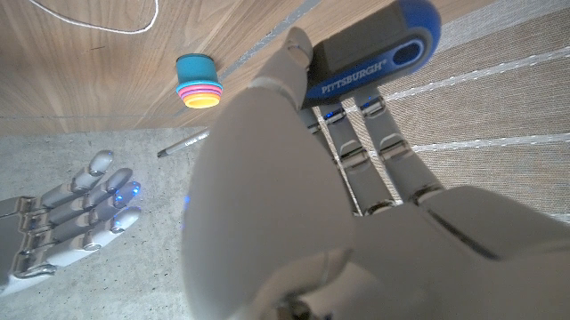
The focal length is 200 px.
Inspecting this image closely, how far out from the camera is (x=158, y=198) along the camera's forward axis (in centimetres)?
80.3

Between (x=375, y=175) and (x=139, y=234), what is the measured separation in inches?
36.04

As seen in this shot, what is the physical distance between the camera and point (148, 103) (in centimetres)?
49.2

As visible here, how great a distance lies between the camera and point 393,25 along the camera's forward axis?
0.094 meters

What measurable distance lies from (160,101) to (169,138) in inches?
16.12

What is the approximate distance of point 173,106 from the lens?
547mm

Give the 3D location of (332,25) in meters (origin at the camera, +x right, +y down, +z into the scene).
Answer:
(0.068, -0.194, 0.288)

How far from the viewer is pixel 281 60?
8.4cm

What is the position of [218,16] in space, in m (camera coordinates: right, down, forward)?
(-0.079, -0.166, 0.232)

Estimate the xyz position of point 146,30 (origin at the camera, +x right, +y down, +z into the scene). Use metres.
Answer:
(-0.165, -0.151, 0.233)

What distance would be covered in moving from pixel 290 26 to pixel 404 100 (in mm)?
271

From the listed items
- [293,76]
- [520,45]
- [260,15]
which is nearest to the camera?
[293,76]

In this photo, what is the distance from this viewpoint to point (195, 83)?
29.6cm

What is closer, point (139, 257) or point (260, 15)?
point (260, 15)

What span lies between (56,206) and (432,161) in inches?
22.10

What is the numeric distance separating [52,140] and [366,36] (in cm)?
95.6

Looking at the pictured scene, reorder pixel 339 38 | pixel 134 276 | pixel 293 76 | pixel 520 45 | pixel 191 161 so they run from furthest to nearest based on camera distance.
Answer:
pixel 191 161
pixel 134 276
pixel 520 45
pixel 339 38
pixel 293 76

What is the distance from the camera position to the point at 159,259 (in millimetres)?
784

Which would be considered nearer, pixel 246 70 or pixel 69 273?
pixel 246 70

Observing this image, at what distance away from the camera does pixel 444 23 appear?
0.337 metres

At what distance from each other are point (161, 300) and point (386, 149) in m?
0.986

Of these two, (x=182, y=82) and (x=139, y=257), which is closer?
(x=182, y=82)

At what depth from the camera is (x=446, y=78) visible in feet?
1.150
